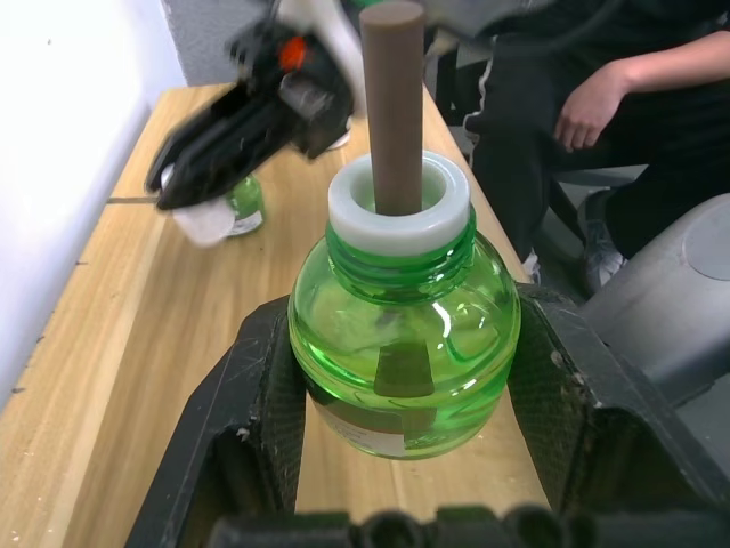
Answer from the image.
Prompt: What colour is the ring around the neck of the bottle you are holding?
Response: The ring is white.

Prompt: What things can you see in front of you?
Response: Bottles, a brown rod, a wooden table, another robot gripper, a seated person

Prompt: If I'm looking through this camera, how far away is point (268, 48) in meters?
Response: 0.185m

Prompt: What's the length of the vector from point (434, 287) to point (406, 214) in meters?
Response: 0.012m

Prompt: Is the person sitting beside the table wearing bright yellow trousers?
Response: No, the trousers are black.

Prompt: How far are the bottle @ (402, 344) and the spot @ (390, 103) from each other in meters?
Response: 0.035m

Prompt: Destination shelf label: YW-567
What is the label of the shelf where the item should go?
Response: YW-567

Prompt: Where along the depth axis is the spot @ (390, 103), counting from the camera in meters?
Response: 0.058m

